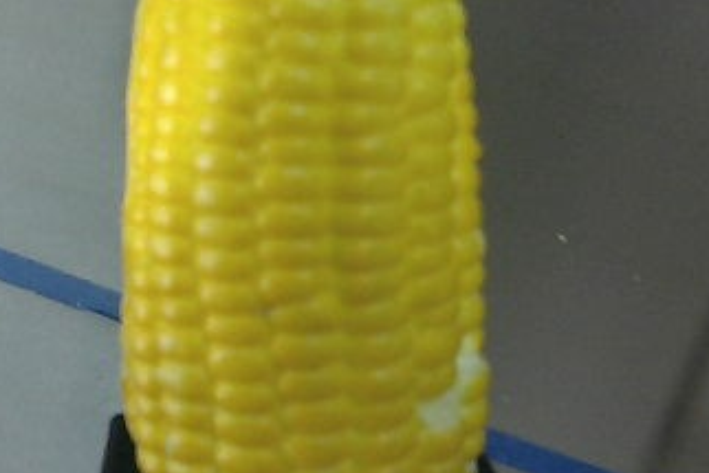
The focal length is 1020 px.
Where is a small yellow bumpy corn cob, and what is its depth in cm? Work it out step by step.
Location: (304, 379)
Opposite edges: (128, 123), (474, 123)
Span in the image = 474 − 128 = 346 px
Actual span ≈ 4.6 cm
Distance from the camera = focal length × actual span / span in the image = 1020 × 4.6 / 346 = 13.6 cm
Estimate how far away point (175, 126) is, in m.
0.131
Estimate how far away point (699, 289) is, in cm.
30.3
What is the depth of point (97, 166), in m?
0.306
